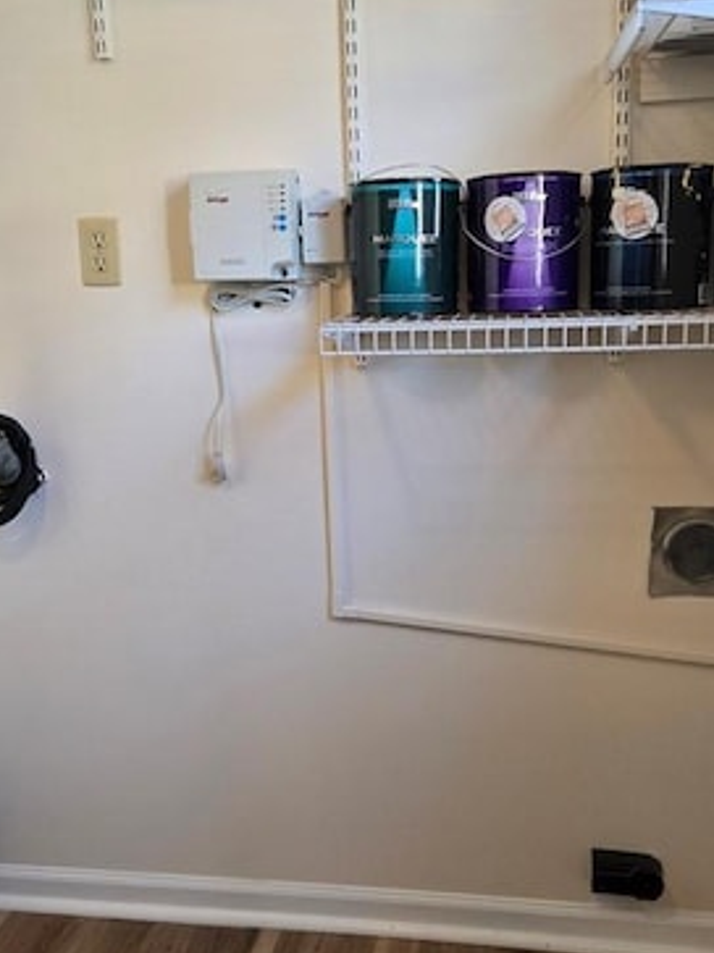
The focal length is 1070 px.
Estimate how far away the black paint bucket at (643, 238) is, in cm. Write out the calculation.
Edges: (650, 164), (650, 312)
True span ≈ 22.2 cm
Apparent span = 312 - 164 = 148 px
Depth = focal length · true span / apparent span = 1070 · 22.2 / 148 = 160.5 cm
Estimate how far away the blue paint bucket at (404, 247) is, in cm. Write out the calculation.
Edges: (404, 175), (405, 318)
True span ≈ 22.4 cm
Apparent span = √((405 - 404)² + (318 - 175)²) = 143 px
Depth = focal length · true span / apparent span = 1070 · 22.4 / 143 = 167.6 cm
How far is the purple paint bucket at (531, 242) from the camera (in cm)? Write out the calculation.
Edges: (524, 172), (524, 314)
True span ≈ 21.9 cm
Apparent span = 314 - 172 = 142 px
Depth = focal length · true span / apparent span = 1070 · 21.9 / 142 = 165.0 cm
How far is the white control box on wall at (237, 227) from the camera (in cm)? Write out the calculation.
Edges: (188, 227), (301, 227)
True span ≈ 18.8 cm
Apparent span = 301 - 188 = 113 px
Depth = focal length · true span / apparent span = 1070 · 18.8 / 113 = 178.0 cm
